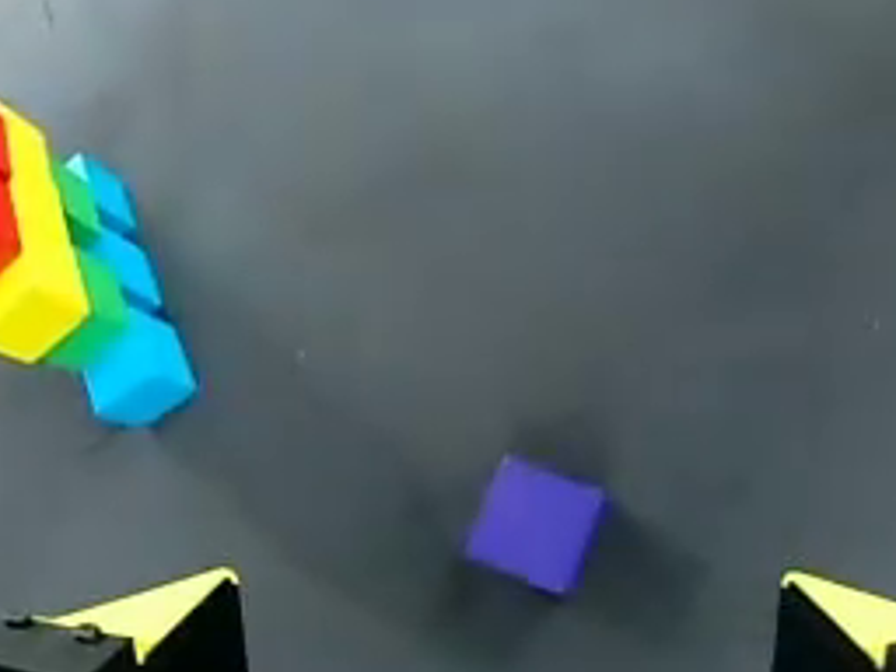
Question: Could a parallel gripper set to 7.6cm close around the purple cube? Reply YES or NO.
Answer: YES

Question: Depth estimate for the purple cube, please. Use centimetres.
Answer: I'd say 19.5cm.

